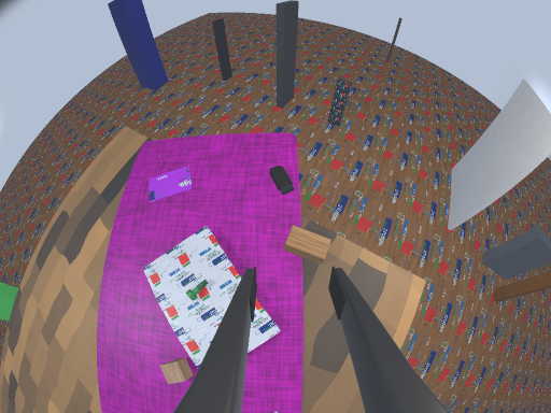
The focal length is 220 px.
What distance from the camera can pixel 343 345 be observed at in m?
0.242

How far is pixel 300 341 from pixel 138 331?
24.2 centimetres

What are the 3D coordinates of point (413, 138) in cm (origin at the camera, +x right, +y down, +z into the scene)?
(122.7, -60.6, 157.5)

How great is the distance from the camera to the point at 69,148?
1.639m

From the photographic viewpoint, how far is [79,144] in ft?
5.413

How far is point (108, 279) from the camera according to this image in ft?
0.903

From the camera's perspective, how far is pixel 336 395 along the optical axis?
0.680 feet

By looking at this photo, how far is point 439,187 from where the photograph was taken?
52.99 inches

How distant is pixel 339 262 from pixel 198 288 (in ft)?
0.649

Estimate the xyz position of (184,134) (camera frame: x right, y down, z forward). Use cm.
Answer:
(-73.8, -58.1, 157.8)

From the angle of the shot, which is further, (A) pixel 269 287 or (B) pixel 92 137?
(B) pixel 92 137

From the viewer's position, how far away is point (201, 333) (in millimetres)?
233

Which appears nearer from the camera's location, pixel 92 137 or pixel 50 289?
pixel 50 289

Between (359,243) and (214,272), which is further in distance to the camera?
(359,243)

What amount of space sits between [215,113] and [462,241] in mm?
2218

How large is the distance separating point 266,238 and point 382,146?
156.1 cm

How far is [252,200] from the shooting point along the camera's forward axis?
339 mm

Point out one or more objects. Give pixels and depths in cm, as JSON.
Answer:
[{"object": "plug", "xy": [281, 180], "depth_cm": 34.2}, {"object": "card", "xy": [170, 183], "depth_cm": 35.6}, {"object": "book", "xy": [209, 301], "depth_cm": 25.3}, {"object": "block", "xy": [307, 244], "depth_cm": 27.5}, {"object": "cube", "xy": [177, 371], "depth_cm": 19.8}, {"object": "bolt", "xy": [196, 289], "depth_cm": 24.9}]
